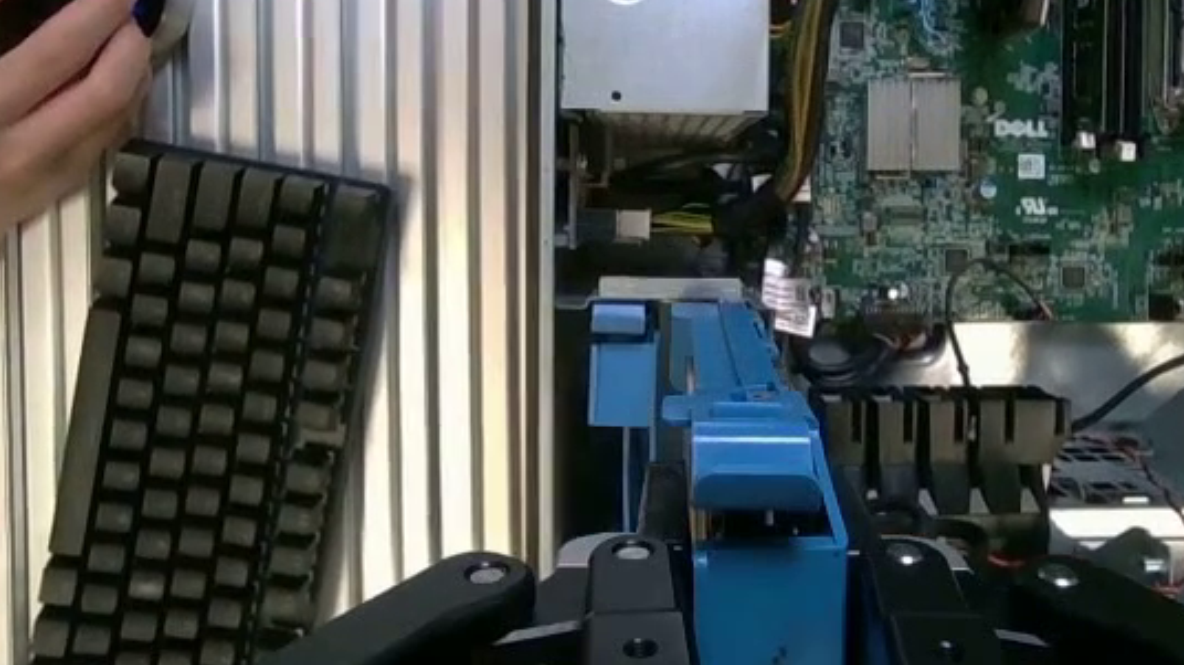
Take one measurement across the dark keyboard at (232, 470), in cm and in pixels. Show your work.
Real span ~ 12.2 cm
Edge pixels: (67, 440), (332, 488)
Apparent span = sqrt((332 - 67)**2 + (488 - 440)**2) = 269 px
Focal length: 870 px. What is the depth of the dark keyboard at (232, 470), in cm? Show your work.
Distance from the camera = focal length * real span / apparent span = 870 * 12.2 / 269 = 39.5 cm
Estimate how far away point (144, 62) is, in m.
0.381
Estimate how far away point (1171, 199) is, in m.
0.420
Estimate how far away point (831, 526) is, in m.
0.118
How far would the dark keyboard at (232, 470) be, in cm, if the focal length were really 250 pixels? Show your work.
Distance from the camera = focal length * real span / apparent span = 250 * 12.2 / 269 = 11.3 cm
